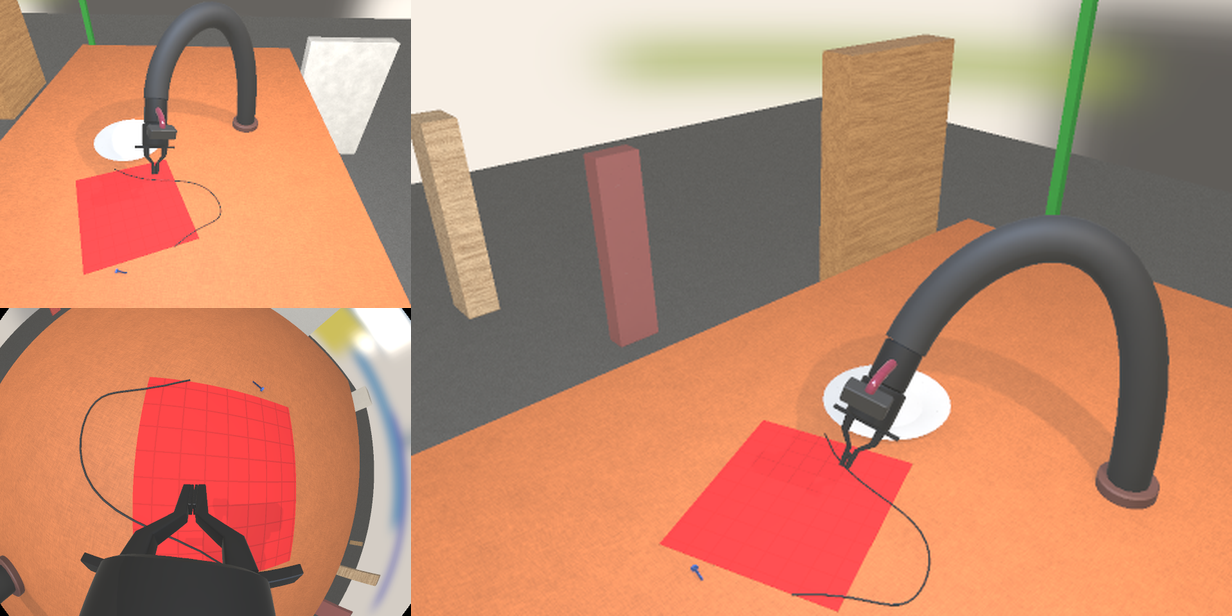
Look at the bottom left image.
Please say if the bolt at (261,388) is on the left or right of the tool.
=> right
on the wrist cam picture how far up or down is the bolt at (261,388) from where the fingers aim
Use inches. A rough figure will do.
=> up: 3 inches
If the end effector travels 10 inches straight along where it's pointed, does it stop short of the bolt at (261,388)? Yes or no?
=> no
